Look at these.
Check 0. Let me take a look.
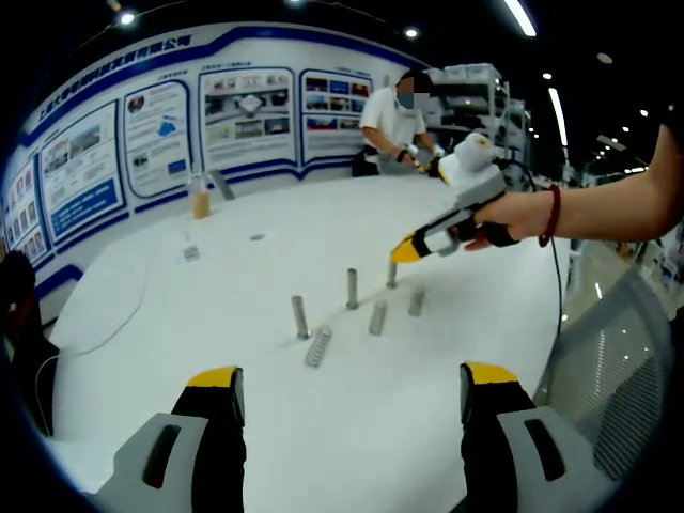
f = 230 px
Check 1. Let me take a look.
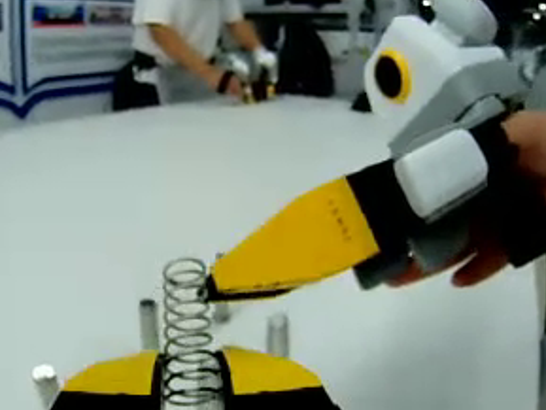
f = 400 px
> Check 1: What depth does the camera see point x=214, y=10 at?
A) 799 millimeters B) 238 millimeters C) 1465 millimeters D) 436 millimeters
C
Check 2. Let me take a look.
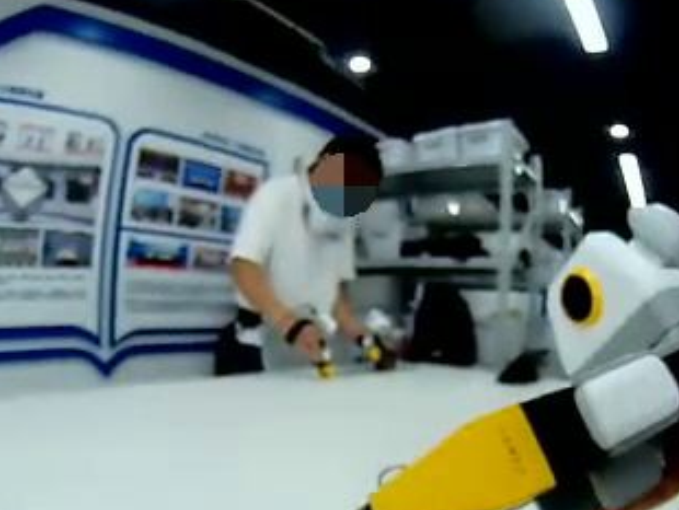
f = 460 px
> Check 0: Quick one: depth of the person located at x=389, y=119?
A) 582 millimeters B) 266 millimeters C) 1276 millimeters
C
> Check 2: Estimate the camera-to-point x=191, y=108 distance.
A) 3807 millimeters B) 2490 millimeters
B
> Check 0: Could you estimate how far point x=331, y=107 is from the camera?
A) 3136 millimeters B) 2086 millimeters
B
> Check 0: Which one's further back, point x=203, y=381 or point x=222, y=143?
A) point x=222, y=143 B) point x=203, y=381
A
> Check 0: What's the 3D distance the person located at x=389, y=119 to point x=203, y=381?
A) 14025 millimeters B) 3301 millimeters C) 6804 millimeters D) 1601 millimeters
D
